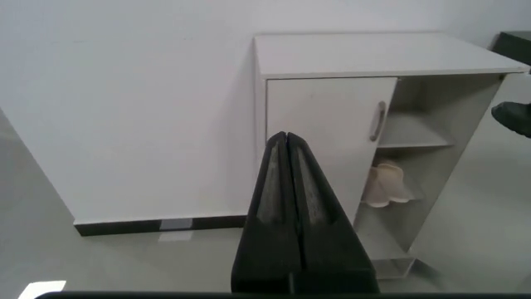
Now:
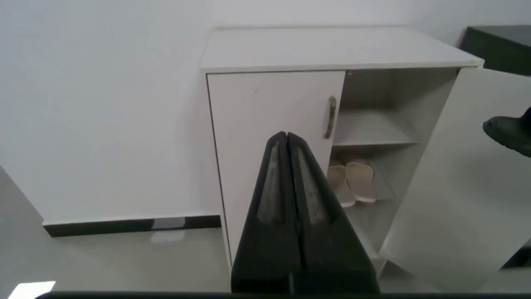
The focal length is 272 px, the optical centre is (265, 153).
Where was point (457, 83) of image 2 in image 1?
[502, 89]
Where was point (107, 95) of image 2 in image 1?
[148, 97]
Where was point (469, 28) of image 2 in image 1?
[502, 33]
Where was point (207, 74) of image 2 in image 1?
[268, 80]
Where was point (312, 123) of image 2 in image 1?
[360, 126]
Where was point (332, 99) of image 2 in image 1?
[381, 104]
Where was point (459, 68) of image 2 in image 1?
[504, 74]
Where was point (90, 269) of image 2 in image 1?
[121, 268]
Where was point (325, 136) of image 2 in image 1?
[372, 139]
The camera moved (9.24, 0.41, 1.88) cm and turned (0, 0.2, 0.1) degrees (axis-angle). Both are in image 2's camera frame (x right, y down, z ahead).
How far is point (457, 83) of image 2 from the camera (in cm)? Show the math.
Same point in image 1: (502, 89)
Lens distortion: small
Corrected for the turn = (502, 89) rotated by (0, -0.2, -0.1) degrees = (500, 89)
Parallax in x = 500 - 457 = 43 px
Pixels from centre = 500 - 265 = 235 px
Depth = (focal length * move right - pixels from centre * move ahead) / parallax = (272 * 9.24 - 235 * 1.88) / 43 = (2513.28 - 441.8) / 43 = 2071.48 / 43 = 48.2 cm
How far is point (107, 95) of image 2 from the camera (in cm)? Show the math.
Same point in image 1: (148, 97)
Lens distortion: small
Corrected for the turn = (148, 97) rotated by (0, -0.2, -0.1) degrees = (147, 97)
Parallax in x = 147 - 107 = 40 px
Pixels from centre = 147 - 265 = -118 px
Depth = (focal length * move right - pixels from centre * move ahead) / parallax = (272 * 9.24 - (-118) * 1.88) / 40 = (2513.28 - (-221.84)) / 40 = 2735.12 / 40 = 68.4 cm
